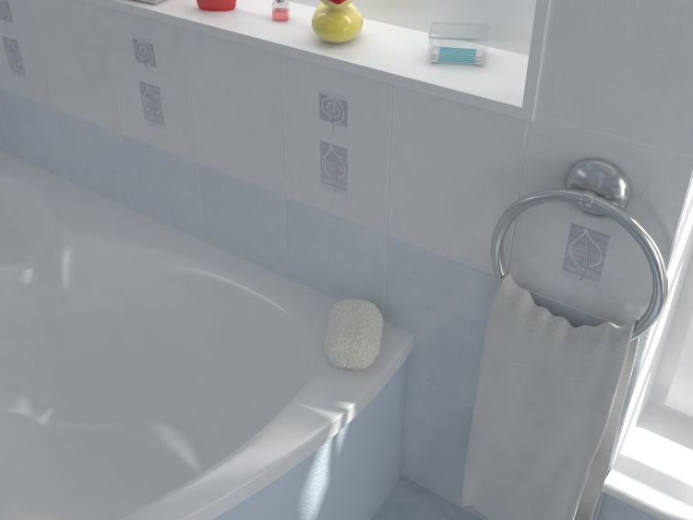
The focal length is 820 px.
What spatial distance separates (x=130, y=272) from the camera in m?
1.95

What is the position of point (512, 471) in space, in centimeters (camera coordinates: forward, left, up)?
(163, -32, -41)

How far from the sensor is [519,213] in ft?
4.42

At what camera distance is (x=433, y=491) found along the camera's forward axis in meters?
1.93

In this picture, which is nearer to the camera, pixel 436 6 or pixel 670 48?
pixel 670 48

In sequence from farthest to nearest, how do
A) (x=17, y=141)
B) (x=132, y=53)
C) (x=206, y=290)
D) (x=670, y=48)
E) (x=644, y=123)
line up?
1. (x=17, y=141)
2. (x=206, y=290)
3. (x=132, y=53)
4. (x=644, y=123)
5. (x=670, y=48)

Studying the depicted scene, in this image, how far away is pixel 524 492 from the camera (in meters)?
1.63

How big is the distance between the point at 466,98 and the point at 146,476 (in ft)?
3.88

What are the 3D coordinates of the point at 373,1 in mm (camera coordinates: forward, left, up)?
(1583, -52, 503)

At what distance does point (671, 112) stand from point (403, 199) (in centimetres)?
51

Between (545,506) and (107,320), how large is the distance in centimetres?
109

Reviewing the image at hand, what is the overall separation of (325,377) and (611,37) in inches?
31.9

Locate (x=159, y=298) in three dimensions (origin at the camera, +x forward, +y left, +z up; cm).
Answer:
(195, 45, -9)

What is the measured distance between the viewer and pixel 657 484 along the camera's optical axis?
154cm

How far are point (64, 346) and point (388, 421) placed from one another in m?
0.84

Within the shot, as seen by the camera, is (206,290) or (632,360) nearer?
(632,360)

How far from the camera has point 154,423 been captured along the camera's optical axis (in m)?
2.01

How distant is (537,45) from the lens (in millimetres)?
1223

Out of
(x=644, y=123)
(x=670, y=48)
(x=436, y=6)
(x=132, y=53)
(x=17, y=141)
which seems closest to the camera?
(x=670, y=48)

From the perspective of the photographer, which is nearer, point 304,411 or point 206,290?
point 304,411

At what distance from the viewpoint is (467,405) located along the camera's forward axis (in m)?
1.71

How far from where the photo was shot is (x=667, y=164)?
121 cm

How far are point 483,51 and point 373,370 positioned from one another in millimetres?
639
